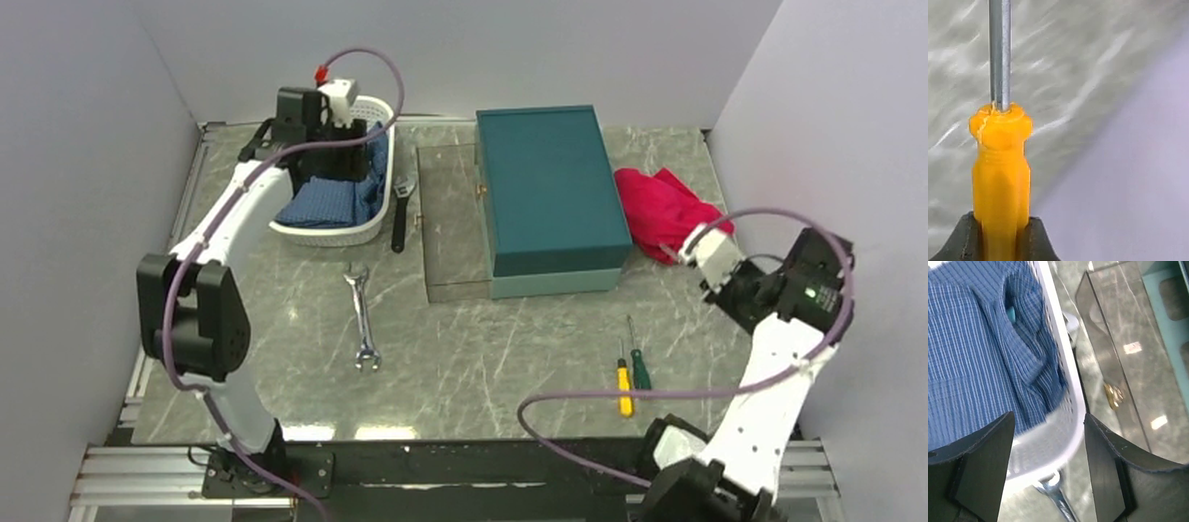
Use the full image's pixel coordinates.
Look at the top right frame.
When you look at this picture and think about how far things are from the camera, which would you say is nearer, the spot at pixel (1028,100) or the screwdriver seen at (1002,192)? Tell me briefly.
The screwdriver seen at (1002,192) is in front.
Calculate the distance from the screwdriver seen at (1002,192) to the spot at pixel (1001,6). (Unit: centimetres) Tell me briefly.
I'd say 5.1 cm.
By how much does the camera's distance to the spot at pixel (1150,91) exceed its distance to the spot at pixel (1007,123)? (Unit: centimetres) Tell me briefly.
The gap is 29.6 cm.
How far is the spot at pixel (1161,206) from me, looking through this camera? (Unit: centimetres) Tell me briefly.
About 34.0 cm.
